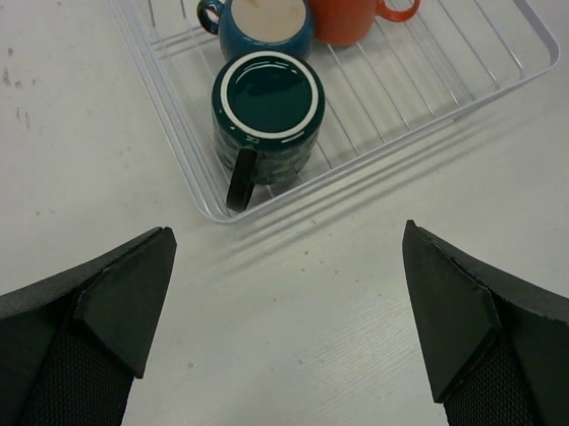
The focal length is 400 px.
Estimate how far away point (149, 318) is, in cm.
12.5
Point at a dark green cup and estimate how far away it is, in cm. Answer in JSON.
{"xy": [267, 93], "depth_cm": 28.3}
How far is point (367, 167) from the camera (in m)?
0.391
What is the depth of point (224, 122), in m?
0.274
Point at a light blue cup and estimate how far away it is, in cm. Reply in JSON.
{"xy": [265, 14], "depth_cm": 32.3}
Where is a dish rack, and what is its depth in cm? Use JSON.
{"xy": [475, 44], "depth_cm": 44.4}
